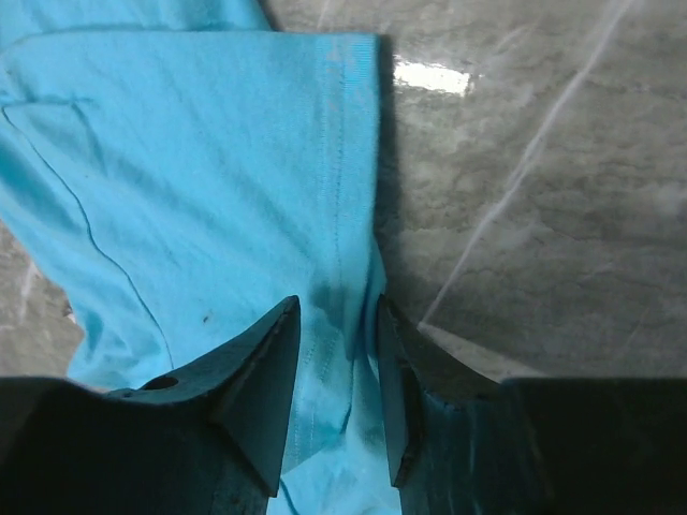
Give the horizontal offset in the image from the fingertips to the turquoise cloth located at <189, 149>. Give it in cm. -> left: 5.7 centimeters
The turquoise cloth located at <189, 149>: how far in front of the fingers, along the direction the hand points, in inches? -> 2.0 inches
